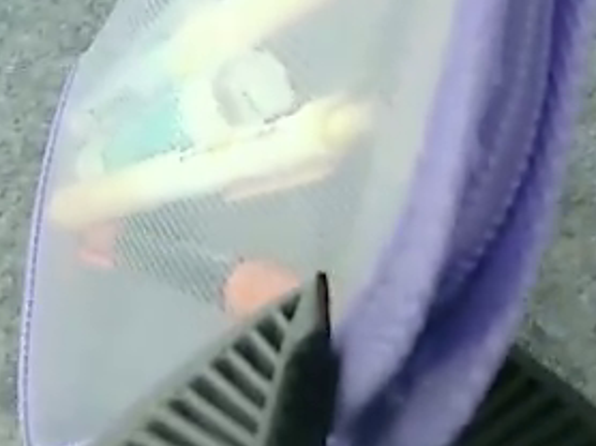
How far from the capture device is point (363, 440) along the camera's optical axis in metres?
0.118

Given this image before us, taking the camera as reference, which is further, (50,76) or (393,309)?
(50,76)

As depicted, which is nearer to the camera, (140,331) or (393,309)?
(393,309)

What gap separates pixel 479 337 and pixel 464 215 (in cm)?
1.4

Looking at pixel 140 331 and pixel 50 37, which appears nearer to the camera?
pixel 140 331

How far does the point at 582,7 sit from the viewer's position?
0.103 m

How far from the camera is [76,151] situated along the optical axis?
0.292m

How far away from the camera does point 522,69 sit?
0.345 ft

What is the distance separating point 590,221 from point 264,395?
0.522 ft

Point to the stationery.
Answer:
(251, 99)

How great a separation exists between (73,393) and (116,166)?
0.062 m

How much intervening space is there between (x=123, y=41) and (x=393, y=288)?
21.1 centimetres

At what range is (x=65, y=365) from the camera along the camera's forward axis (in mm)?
267

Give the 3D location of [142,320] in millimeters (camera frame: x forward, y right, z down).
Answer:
(259, -40, 25)

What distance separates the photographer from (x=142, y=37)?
0.964 ft

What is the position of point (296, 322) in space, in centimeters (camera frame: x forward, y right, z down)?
(12.1, 0.0, 1.2)

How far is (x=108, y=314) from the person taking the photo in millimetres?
265

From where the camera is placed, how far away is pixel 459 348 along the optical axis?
109mm
